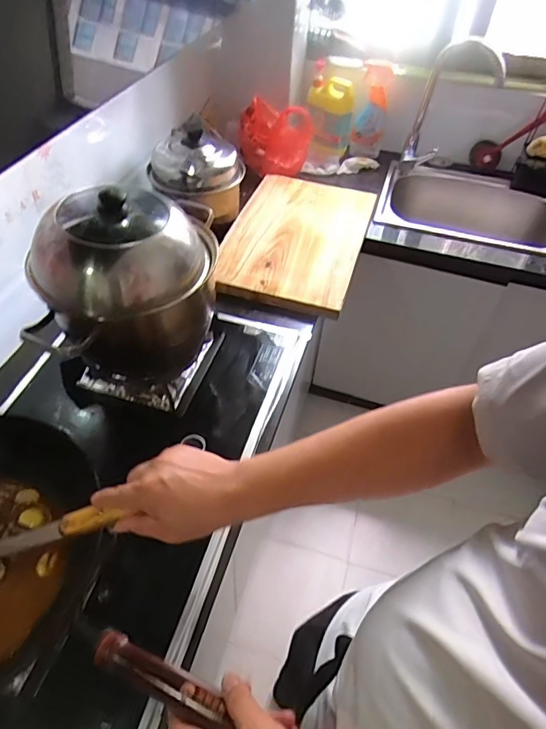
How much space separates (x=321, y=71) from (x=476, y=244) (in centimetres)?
64.8

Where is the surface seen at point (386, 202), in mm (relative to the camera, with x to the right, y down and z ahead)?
(309, -440, 1295)

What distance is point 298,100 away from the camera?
1619mm

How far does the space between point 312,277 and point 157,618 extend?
2.430 feet

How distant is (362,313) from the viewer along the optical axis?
1.534 metres

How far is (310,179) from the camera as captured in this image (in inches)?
56.04

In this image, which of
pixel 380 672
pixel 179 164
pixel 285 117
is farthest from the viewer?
pixel 285 117

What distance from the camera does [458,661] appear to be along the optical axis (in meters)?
0.286

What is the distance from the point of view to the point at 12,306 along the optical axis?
892mm

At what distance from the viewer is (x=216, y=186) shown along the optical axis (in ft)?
3.553

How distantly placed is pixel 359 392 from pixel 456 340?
42.5cm

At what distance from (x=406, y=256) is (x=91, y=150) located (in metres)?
0.876

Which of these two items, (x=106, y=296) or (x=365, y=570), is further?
(x=365, y=570)

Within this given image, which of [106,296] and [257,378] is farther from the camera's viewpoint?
[257,378]

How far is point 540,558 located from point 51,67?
2.757m

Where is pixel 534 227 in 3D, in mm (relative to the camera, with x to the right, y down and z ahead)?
(864, -452, 1580)

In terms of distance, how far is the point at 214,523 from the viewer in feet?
1.445

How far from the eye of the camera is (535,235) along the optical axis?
1.633m

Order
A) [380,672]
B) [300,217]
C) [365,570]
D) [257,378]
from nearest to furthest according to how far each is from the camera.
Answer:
[380,672] < [257,378] < [300,217] < [365,570]

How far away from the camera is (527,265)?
4.064 ft

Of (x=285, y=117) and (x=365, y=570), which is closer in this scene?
(x=285, y=117)

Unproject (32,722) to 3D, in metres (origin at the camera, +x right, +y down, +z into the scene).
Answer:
(-0.275, 0.409, 0.543)

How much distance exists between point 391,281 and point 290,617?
3.262 ft
